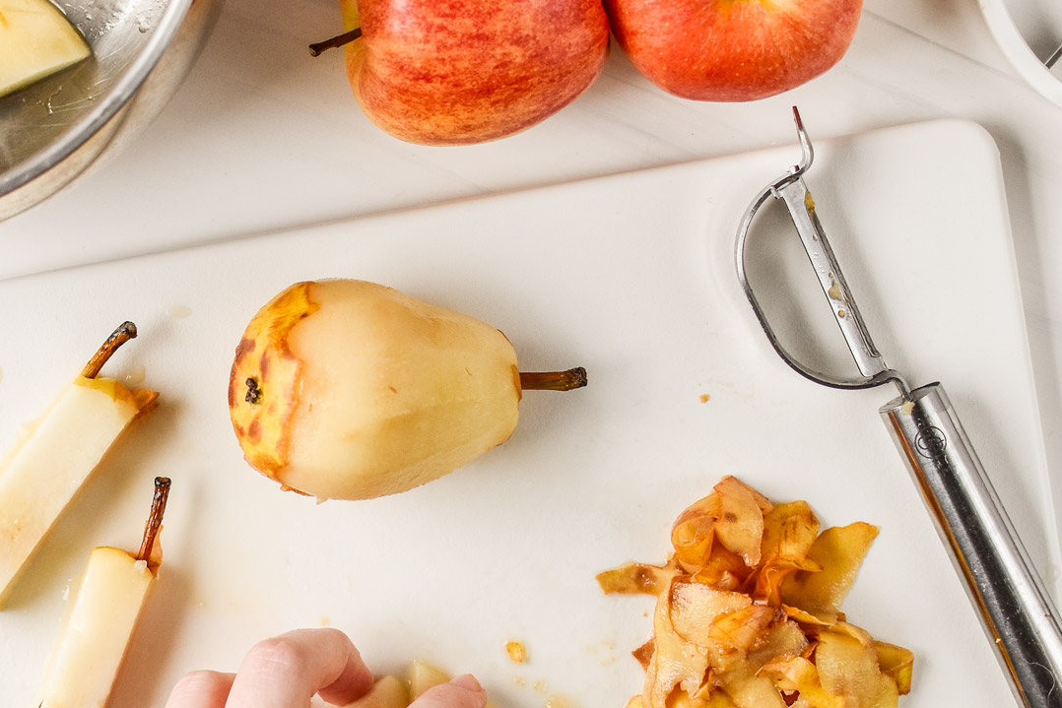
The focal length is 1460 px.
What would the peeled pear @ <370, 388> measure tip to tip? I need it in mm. ~95 millimeters
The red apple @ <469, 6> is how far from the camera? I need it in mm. ~374 millimeters
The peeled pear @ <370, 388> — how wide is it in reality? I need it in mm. ~57 millimeters
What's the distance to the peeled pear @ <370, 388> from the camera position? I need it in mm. ~381 millimeters
